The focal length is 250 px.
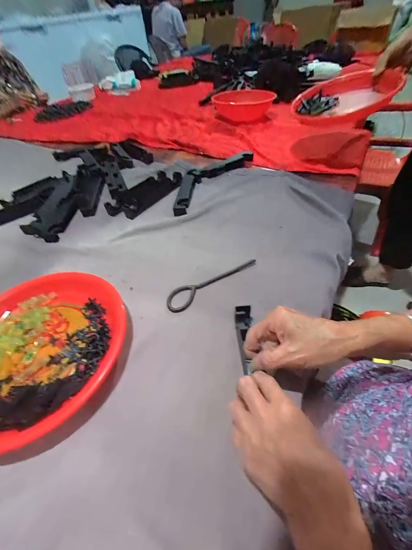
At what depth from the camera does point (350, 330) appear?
26.4 centimetres

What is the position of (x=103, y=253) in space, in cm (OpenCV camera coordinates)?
(-20.8, -4.3, 50.1)

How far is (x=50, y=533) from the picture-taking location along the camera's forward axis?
0.237m

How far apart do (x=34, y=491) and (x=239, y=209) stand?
0.553 m

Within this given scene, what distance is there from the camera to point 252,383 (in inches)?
10.16

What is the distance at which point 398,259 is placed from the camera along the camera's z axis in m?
0.911

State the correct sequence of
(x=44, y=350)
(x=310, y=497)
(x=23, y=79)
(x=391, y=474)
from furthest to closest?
(x=23, y=79) > (x=44, y=350) > (x=391, y=474) > (x=310, y=497)

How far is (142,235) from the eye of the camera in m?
0.535

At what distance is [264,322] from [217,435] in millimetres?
146

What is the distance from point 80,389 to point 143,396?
79 mm

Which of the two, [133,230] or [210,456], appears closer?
[210,456]

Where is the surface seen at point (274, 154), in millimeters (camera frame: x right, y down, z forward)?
(211, -370, 759)

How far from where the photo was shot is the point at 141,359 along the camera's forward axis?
0.348 m

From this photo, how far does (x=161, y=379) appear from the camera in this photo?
0.338 metres

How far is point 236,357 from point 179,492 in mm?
158

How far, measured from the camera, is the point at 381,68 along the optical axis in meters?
0.640

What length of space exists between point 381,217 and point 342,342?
1065 millimetres

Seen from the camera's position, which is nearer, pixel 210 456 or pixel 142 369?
pixel 210 456

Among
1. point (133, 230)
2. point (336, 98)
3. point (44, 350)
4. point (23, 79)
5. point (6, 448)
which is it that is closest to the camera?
point (6, 448)

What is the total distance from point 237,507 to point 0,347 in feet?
1.234

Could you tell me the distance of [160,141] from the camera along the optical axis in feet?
2.850

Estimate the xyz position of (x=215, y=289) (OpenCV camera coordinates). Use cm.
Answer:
(1.6, 2.6, 42.6)
